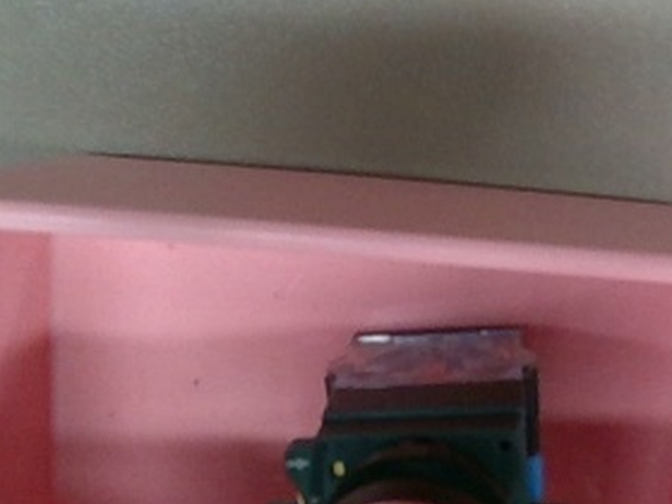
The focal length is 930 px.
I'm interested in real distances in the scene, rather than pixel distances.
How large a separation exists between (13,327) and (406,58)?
83 millimetres

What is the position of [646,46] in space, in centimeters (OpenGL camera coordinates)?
(5.8, 3.8, -16.6)

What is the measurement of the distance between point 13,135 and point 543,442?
0.386 ft

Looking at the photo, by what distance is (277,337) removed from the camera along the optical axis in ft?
0.60

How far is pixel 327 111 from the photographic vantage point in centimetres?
17.4

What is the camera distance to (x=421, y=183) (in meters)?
0.17

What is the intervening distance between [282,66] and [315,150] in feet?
0.05

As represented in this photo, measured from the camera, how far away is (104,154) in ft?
0.59

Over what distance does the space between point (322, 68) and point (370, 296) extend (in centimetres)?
4.4

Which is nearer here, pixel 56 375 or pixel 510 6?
pixel 510 6

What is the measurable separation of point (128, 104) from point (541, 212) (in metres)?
0.08

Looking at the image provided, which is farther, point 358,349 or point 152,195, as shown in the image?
point 358,349

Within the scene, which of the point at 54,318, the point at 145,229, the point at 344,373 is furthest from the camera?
the point at 54,318

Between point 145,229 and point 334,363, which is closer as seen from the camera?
point 145,229

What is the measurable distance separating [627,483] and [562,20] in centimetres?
9.7

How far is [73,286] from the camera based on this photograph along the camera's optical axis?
0.602ft

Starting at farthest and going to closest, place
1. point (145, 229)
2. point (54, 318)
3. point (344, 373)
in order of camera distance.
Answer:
point (54, 318) → point (344, 373) → point (145, 229)

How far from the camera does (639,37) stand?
0.17 meters

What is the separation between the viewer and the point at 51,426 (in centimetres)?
19.2

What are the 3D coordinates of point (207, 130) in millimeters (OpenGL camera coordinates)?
(-23, 22, -176)

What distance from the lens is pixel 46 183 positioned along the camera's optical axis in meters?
0.14

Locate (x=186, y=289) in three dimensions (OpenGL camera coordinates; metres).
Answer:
(-0.028, -0.007, -0.182)

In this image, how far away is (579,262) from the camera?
110mm
